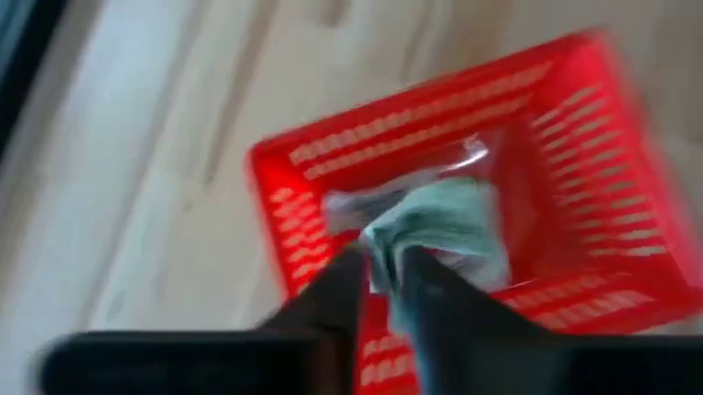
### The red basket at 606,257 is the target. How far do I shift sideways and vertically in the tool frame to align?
To line the gripper up with the red basket at 606,257 in its own frame, it should move 108 millimetres to the right and 26 millimetres down.

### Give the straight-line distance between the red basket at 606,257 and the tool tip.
The distance from the fingertips to the red basket at 606,257 is 122 millimetres.

